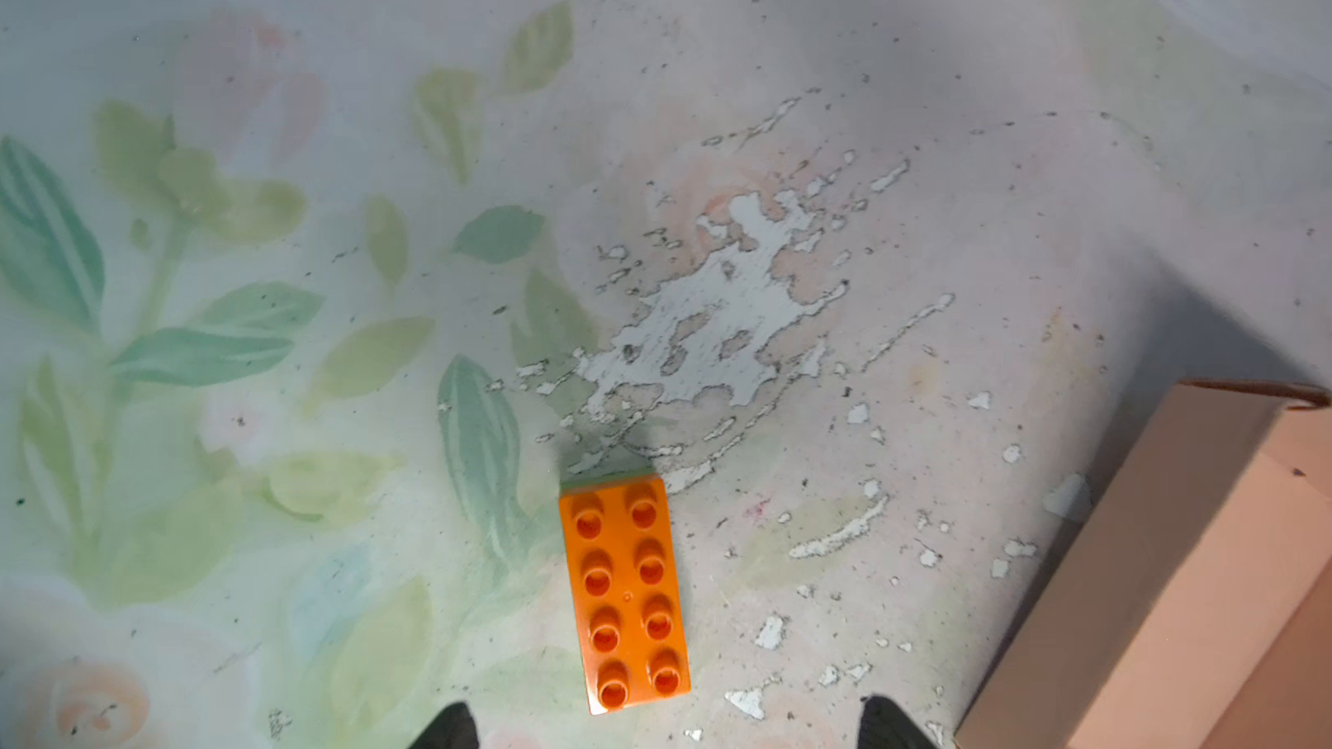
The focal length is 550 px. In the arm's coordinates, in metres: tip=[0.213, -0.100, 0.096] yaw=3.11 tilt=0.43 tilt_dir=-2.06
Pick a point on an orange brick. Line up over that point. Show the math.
Orange brick: pixel (625, 595)
Spot straight below the gripper: (610, 567)
Error right in the picture ≈ 0.004 m
Error up in the picture ≈ -0.010 m
Picture right, in the arm's axes = (cos(yaw), sin(yaw)) = (cos(3.11), sin(3.11)) = (-1.000, 0.032)
Picture up, in the arm's axes = (-sin(yaw), cos(yaw)) = (-0.032, -1.000)
Move = error right · picture right + error up · picture up = 0.004 · (-1.000, 0.032) + (-0.010) · (-0.032, -1.000) = (-0.004, 0.010) m
Goal = tip + move = (0.213, -0.100) + (-0.004, 0.010) = (0.209, -0.090) m
Distance to move = √((-0.004)² + 0.010²) = 0.011 m
Lined up before the move (within 0.02 m)? 0.011 < 0.02, so yes
